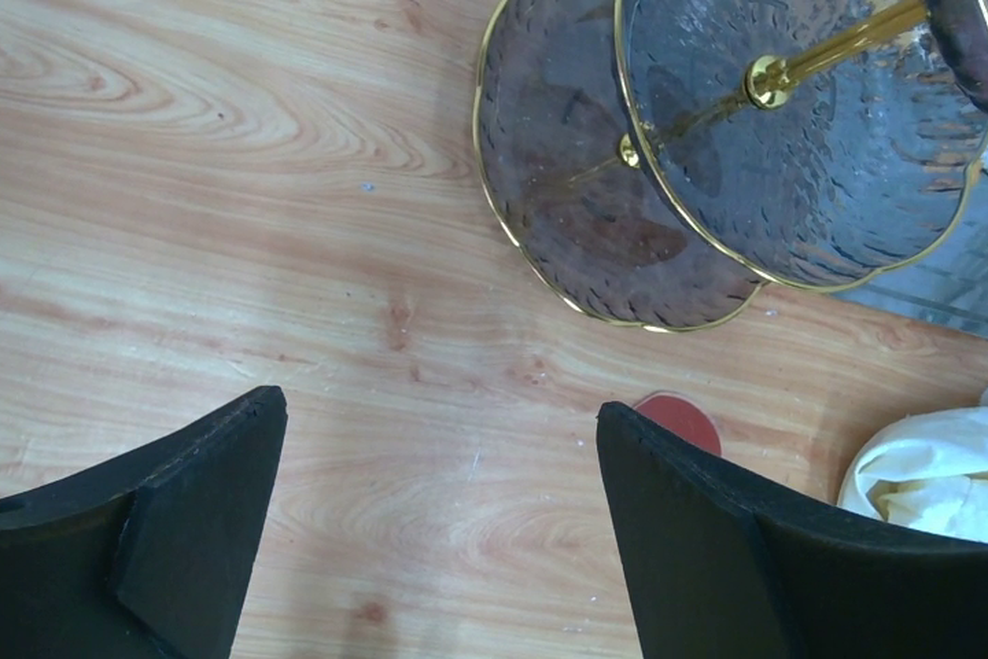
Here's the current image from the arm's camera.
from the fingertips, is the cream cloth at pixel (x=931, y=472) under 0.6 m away yes
